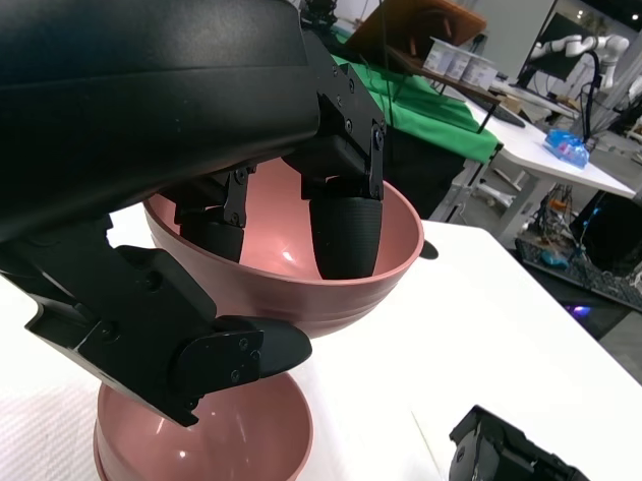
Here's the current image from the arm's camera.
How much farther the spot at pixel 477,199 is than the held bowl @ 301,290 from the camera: 107.0 in.
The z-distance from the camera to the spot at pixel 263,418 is 10.5 in.
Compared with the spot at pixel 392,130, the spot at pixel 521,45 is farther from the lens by 10.9 in.
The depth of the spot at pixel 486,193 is 113.1 in.
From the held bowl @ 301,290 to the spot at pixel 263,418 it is 7.0 in.
